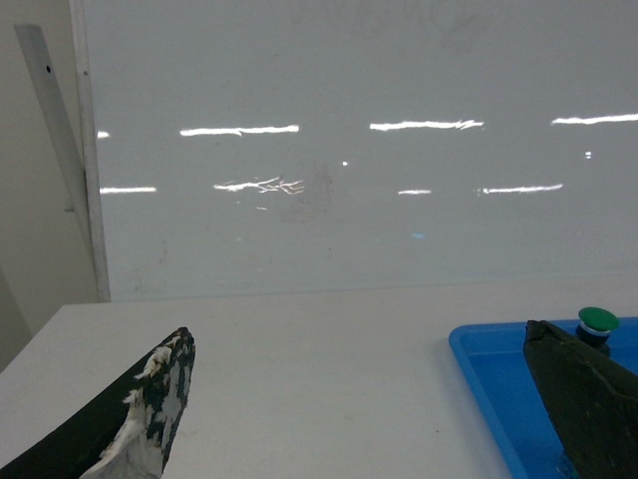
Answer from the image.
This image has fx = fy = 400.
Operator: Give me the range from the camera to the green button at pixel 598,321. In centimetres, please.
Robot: 43.5 centimetres, roughly.
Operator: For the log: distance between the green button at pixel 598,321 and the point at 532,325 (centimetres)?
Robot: approx 41.4 centimetres
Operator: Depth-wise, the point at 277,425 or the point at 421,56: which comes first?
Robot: Closer: the point at 277,425
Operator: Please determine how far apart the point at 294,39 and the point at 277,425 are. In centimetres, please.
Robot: About 52.9 centimetres, straight-line.
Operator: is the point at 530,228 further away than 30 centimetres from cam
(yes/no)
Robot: Yes.
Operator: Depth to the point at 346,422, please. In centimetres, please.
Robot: Somewhere near 42.8 centimetres.
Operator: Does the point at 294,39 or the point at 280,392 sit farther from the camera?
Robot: The point at 294,39 is further away.
